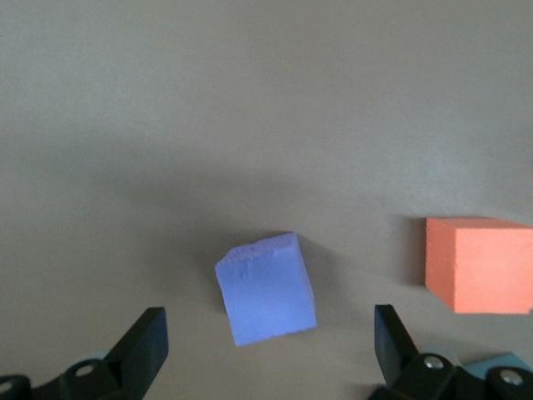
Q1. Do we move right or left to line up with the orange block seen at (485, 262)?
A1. Going by the photo, right.

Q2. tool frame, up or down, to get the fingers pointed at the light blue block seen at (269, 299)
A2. Shift down.

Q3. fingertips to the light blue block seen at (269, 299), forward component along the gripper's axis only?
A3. Approximately 7.8cm.

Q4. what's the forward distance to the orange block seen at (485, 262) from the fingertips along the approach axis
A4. Around 7.7cm forward.

